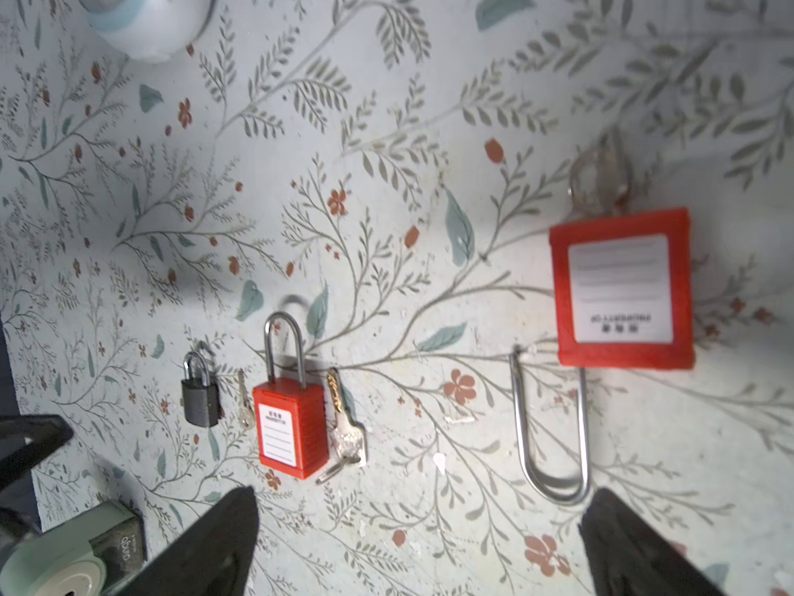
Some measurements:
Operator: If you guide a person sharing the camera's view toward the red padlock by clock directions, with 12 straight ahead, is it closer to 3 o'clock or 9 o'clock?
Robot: 3 o'clock.
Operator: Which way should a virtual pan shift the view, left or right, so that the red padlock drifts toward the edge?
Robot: Left.
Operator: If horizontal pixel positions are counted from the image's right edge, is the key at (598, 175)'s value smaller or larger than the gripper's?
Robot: Smaller.
